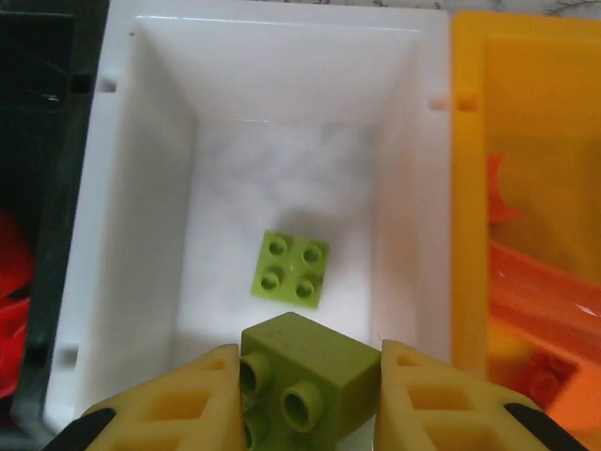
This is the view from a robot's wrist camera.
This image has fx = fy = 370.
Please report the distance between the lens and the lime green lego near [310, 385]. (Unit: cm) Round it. 8
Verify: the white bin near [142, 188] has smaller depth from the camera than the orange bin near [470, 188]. nope
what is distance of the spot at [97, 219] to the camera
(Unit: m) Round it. 0.11
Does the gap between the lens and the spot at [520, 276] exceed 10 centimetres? yep
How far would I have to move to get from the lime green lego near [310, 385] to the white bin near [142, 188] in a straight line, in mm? 99
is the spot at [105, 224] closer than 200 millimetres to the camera yep
